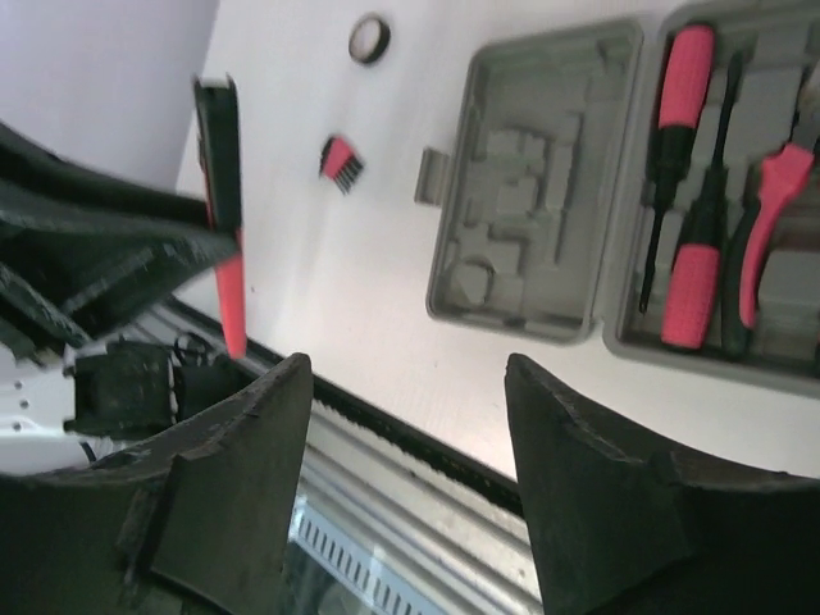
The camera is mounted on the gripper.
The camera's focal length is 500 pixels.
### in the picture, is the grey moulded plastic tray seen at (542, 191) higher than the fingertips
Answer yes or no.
Yes.

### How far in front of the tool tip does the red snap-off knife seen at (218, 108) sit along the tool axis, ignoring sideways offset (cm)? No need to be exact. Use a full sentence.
Measured along the approach axis, the fingertips are short of the red snap-off knife seen at (218, 108) by 12 cm.

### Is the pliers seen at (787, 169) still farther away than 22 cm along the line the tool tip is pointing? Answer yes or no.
No

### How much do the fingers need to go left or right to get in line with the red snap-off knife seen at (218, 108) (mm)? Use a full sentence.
The sideways correction needed to align the end effector with the red snap-off knife seen at (218, 108) is 79 mm to the left.

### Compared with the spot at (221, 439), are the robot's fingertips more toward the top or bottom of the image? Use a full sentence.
The robot's fingertips are closer to the top edge than the spot at (221, 439).

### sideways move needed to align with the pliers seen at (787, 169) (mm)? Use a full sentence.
The side offset from the fingertips to the pliers seen at (787, 169) works out to 183 mm to the right.

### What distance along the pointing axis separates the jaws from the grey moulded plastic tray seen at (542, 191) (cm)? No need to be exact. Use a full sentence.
The remaining forward travel before the fingers are even with the grey moulded plastic tray seen at (542, 191) is 19 cm.

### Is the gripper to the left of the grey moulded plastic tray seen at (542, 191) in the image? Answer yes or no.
Yes

